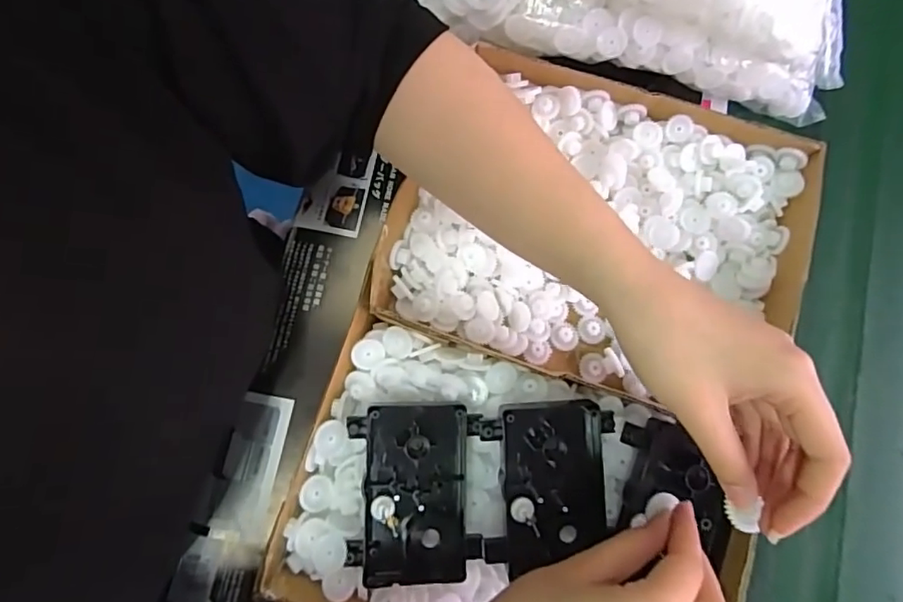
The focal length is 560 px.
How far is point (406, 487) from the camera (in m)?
0.326
